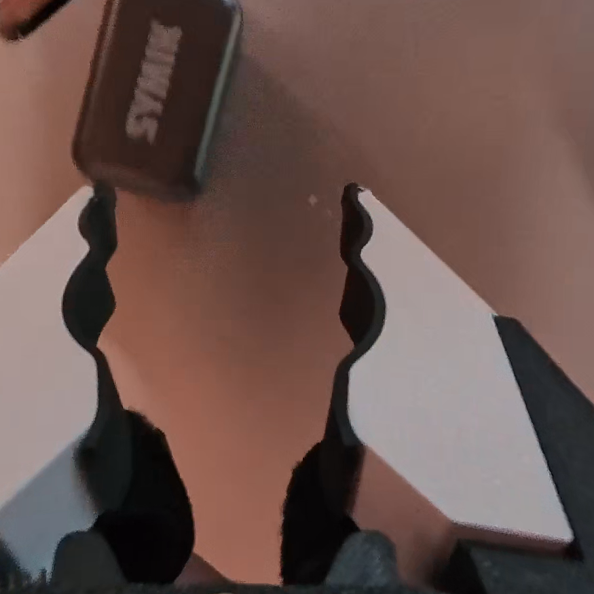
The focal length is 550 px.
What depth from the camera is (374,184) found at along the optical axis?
0.252 m

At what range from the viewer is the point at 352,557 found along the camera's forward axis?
6.3 centimetres

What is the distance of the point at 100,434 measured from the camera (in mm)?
72

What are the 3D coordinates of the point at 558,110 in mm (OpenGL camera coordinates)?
(115, 86, -258)

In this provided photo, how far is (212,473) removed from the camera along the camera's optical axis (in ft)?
0.859

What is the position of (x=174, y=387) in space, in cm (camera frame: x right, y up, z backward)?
(-5.9, -4.1, -25.3)

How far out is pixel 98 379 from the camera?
0.257 ft

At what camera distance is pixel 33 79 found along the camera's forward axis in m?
0.222

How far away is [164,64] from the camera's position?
0.569ft

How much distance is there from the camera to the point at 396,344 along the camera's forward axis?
0.090 metres

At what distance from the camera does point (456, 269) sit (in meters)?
0.263
